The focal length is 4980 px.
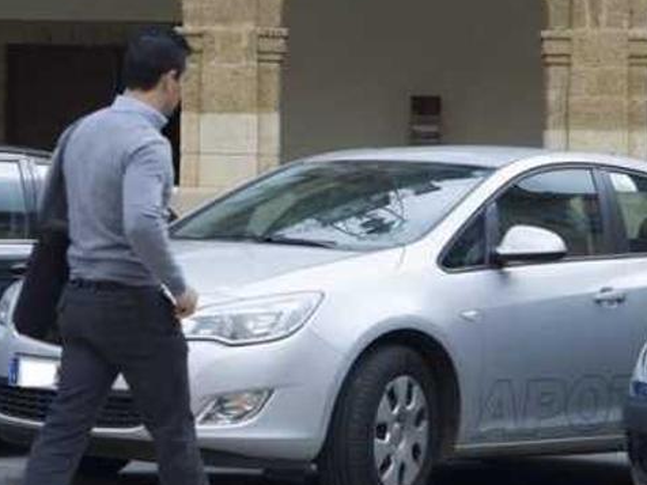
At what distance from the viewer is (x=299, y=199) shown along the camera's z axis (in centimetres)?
2175

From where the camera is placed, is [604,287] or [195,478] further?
[604,287]

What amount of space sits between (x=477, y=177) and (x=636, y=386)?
279cm

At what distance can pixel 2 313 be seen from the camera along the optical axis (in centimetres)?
2061

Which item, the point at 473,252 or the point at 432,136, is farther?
the point at 432,136

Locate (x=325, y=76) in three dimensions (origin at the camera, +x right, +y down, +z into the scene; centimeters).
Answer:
(2, -163, 4897)

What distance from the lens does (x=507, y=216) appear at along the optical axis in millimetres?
21195

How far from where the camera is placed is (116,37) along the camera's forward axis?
163 feet

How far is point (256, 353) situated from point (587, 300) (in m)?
2.96

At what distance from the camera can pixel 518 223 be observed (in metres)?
21.3

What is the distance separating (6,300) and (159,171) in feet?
19.2

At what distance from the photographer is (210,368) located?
61.4 feet

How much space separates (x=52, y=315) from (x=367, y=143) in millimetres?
33119

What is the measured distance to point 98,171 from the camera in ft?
49.6

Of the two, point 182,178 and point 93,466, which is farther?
point 182,178

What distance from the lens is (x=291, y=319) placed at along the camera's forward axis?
62.4 feet

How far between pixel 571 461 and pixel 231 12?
17.6m

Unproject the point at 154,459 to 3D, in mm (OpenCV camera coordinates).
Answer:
(-652, 838, 19185)

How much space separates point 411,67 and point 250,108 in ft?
23.1

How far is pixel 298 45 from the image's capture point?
4896 cm

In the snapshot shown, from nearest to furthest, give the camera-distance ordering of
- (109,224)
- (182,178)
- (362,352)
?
(109,224), (362,352), (182,178)

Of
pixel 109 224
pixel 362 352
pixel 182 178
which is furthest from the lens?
pixel 182 178

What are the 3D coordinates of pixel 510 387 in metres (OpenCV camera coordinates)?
(0.78, 0.61, 20.73)
